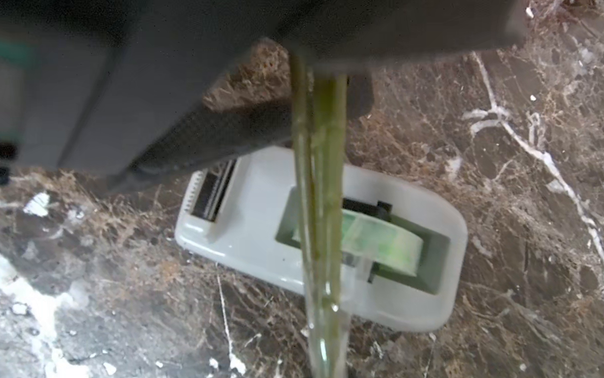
nearer of the spot at pixel x=176, y=376 and the spot at pixel x=555, y=216: spot at pixel x=176, y=376
nearer of the spot at pixel x=513, y=282 and the spot at pixel x=380, y=261: spot at pixel x=380, y=261
nearer of the spot at pixel x=564, y=355 and the spot at pixel x=106, y=365: spot at pixel x=106, y=365
viewer distance to the spot at pixel x=527, y=251 (centimetres): 19
